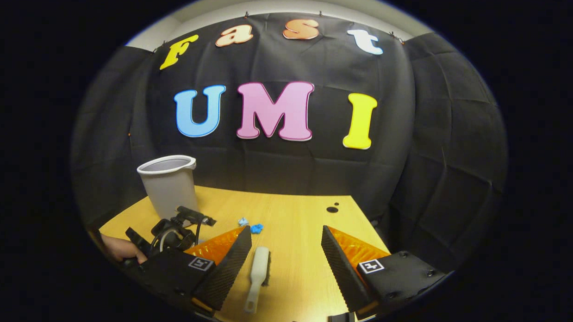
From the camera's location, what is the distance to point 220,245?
0.092m

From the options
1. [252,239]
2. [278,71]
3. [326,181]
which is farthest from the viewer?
[326,181]

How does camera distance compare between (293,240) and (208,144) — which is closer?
(293,240)

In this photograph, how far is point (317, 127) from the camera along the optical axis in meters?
0.642

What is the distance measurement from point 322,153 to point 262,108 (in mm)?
363

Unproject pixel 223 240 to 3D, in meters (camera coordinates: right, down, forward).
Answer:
(-0.054, 0.077, 0.101)

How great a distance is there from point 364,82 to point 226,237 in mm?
821

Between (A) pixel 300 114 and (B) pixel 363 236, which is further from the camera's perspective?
(A) pixel 300 114

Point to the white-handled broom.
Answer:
(257, 276)

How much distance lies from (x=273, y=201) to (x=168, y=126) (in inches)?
29.98

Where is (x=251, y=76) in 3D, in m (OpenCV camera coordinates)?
(-0.159, -0.439, 0.561)

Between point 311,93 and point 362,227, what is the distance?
2.223ft

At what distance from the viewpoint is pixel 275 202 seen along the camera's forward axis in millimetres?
687

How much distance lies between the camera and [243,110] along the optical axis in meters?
0.614

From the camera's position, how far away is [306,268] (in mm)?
298

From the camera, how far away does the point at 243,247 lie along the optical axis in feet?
0.355

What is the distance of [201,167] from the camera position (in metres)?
0.707

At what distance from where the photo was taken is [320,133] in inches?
25.59
